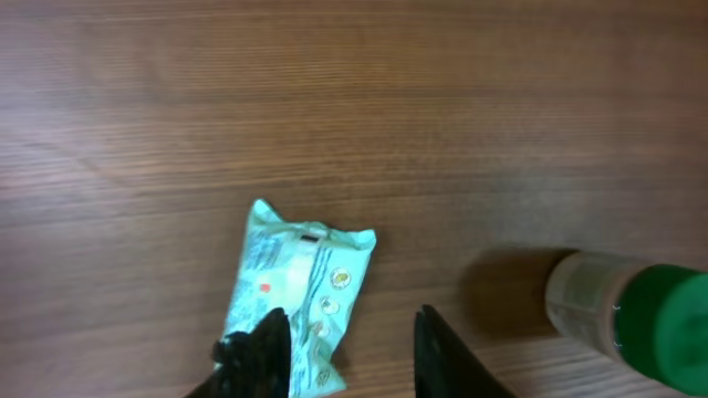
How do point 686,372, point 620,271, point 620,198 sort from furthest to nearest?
point 620,198 → point 620,271 → point 686,372

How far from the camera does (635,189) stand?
27.7 centimetres

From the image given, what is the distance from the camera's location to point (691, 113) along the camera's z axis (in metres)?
0.287

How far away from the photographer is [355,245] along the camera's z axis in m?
0.216

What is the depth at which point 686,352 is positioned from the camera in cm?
18.1

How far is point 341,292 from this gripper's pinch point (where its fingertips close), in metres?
0.120

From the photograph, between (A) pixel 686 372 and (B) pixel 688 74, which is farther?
(B) pixel 688 74

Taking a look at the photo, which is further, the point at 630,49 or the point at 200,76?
the point at 630,49

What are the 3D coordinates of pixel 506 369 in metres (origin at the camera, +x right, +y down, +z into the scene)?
(0.109, 0.123, 0.257)

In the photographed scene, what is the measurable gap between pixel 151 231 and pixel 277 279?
3.29 inches

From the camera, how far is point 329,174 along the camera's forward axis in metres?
0.234

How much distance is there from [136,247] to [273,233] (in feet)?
0.278

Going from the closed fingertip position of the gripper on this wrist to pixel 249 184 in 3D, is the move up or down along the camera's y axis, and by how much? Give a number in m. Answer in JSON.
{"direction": "up", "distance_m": 0.043}

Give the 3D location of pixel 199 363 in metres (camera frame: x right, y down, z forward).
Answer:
(-0.096, 0.101, 0.220)

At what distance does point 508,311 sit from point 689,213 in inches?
6.92

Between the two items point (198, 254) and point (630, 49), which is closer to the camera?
point (198, 254)

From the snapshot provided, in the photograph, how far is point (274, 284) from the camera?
20.4 centimetres

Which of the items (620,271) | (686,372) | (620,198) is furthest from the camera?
(620,198)

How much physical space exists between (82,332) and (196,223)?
89mm

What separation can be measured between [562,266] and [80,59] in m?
0.339

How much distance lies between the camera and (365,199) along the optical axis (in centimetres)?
23.9

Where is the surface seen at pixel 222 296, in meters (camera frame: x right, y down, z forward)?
(-0.082, 0.060, 0.222)

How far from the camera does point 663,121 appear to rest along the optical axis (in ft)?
0.925

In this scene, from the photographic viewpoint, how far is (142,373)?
0.214 meters

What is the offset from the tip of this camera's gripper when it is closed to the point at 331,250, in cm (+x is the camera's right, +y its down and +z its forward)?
(-1.3, -0.5, 11.1)

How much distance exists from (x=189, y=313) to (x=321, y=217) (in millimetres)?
100

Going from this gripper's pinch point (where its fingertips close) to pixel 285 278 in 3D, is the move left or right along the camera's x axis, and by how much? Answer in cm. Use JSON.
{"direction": "left", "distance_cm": 3.8}
